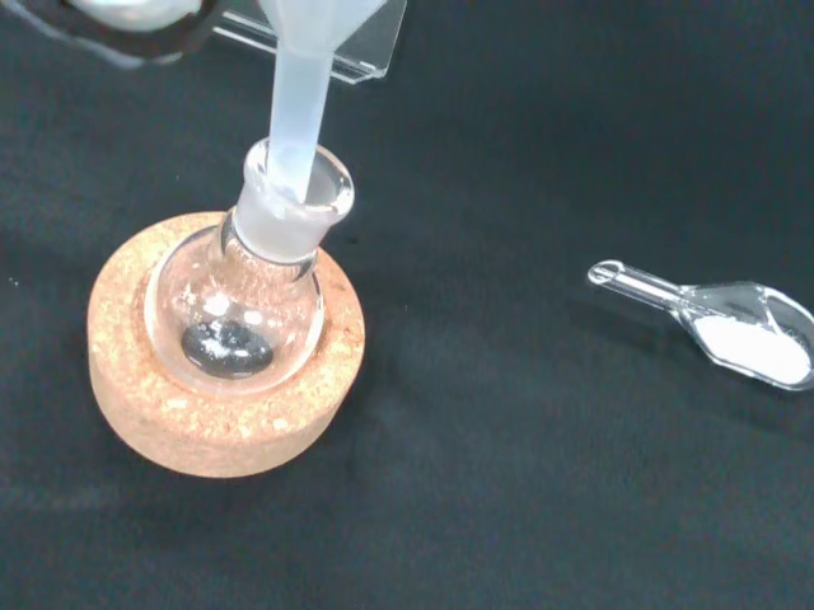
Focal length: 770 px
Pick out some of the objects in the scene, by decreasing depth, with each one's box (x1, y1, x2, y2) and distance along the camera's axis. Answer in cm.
- clear plastic tray: [215, 0, 407, 84]; 35.3 cm
- white powder: [694, 316, 811, 385]; 32.7 cm
- glass weighing funnel: [588, 261, 814, 390]; 32.6 cm
- white powder: [201, 338, 231, 358]; 21.5 cm
- glass round-bottom flask: [145, 140, 354, 394]; 21.0 cm

